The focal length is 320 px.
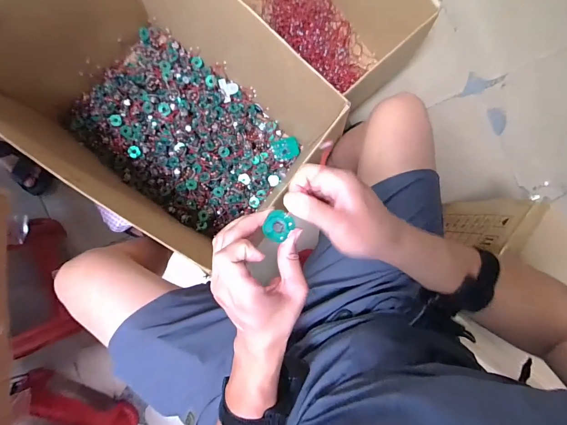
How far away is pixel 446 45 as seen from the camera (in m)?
1.207

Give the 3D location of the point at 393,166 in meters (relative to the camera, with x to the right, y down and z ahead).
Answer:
(0.183, -0.076, 0.536)

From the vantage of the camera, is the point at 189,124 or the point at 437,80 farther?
the point at 437,80

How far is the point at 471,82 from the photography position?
1229mm

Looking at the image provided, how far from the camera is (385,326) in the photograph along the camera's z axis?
1.367 ft

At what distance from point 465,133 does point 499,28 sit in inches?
16.53

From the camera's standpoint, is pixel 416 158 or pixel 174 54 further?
pixel 174 54

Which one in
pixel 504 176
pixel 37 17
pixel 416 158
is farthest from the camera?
pixel 504 176

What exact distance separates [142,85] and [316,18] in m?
0.603

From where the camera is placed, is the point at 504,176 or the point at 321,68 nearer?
the point at 321,68

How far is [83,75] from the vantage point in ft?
2.990

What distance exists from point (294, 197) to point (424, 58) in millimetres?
1197

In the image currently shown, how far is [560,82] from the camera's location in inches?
48.64

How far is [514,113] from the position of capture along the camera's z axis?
3.955ft

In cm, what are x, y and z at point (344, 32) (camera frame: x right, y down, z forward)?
(20.8, -61.7, 110.9)

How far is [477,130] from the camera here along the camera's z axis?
48.45 inches

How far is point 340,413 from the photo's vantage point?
0.332 meters

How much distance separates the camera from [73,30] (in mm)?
803

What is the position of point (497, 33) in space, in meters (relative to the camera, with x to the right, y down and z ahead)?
(0.830, -0.696, 1.258)

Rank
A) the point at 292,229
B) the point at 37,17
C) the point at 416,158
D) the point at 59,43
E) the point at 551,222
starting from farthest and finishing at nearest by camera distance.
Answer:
the point at 551,222 → the point at 59,43 → the point at 37,17 → the point at 416,158 → the point at 292,229

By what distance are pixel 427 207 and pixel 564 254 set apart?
0.691m

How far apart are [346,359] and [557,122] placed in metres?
1.302

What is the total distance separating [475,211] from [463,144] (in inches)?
18.91
